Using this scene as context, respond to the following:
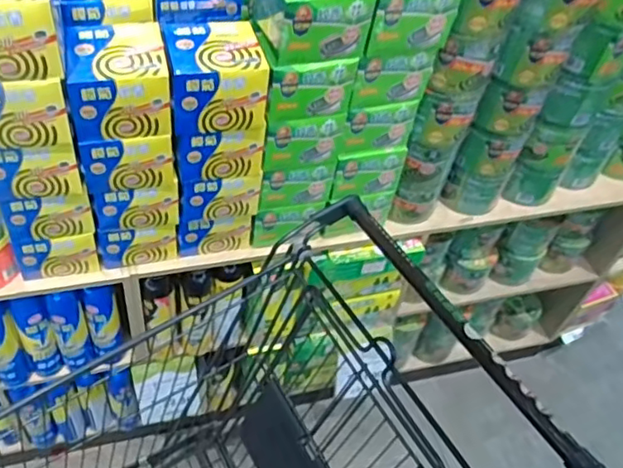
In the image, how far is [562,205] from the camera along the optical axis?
145.1 cm

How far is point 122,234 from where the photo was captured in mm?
1006

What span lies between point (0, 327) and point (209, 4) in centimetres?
71.9

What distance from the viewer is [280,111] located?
88.5 centimetres

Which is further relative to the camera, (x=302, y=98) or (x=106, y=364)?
(x=106, y=364)

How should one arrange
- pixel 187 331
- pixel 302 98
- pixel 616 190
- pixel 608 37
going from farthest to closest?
pixel 616 190 → pixel 187 331 → pixel 608 37 → pixel 302 98

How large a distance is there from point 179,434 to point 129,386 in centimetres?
23.9

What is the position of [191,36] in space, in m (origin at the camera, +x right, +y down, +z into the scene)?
(-0.177, -0.290, 0.830)

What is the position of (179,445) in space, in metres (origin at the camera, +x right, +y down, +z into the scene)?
(-0.273, 0.432, 1.169)

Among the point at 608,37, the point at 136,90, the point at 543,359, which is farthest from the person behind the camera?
the point at 543,359

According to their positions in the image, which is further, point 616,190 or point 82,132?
point 616,190

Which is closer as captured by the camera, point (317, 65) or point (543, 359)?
point (317, 65)

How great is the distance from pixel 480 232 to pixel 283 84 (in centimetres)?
79.9

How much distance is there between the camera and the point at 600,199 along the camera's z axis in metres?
1.49

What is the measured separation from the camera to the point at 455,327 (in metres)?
0.82

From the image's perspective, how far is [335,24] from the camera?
797mm

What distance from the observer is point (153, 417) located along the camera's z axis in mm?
1362

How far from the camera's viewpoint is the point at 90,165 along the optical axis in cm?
84.3

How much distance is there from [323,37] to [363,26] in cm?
5.9

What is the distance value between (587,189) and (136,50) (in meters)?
1.12

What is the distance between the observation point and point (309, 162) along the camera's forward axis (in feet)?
3.30

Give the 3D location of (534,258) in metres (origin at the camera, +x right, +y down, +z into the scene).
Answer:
(0.587, 0.065, 1.602)

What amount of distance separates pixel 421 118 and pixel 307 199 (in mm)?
249
